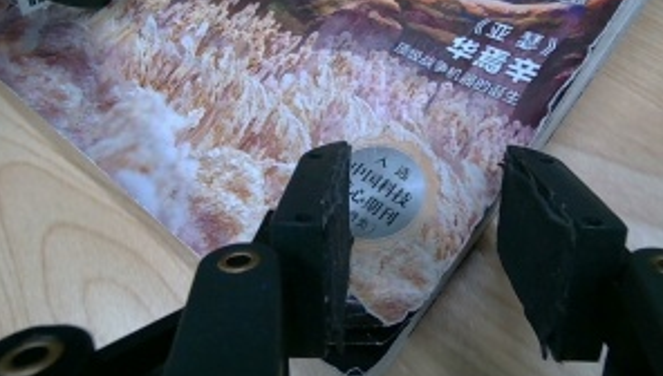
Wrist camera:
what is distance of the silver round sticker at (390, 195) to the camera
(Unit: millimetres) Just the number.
100

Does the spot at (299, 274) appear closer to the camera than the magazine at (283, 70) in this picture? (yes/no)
Yes.

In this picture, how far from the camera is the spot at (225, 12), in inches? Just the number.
5.9

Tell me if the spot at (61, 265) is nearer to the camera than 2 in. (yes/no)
No.

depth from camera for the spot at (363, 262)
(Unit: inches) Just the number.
3.8

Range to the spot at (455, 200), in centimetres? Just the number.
9.6

